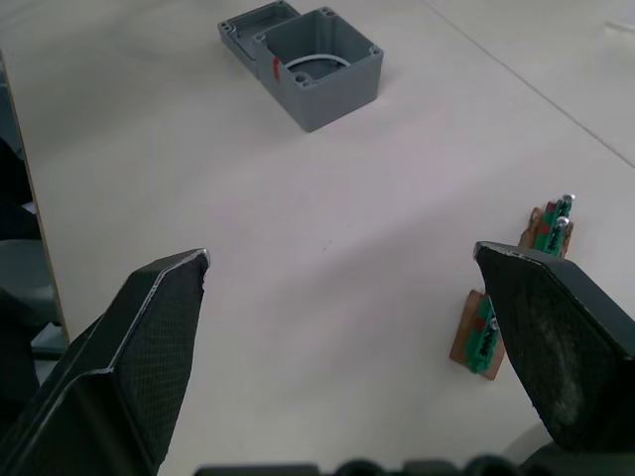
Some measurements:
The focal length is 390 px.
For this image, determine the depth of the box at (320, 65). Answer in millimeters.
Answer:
334 mm.
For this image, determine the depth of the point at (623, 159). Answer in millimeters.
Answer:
265 mm.
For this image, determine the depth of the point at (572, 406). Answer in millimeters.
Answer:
66 mm.
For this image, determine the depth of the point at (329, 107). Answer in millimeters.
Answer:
290 mm.
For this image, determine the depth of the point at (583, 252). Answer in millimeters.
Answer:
232 mm.
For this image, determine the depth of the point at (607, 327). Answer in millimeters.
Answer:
61 mm.
